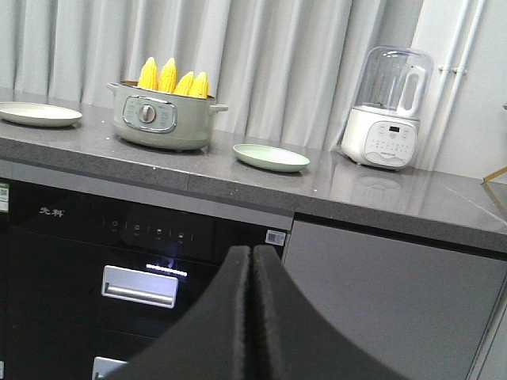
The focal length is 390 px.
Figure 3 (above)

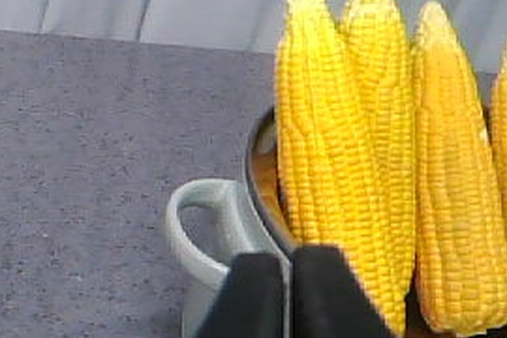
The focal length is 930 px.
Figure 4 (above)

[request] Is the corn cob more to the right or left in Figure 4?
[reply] right
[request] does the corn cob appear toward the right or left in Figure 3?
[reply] left
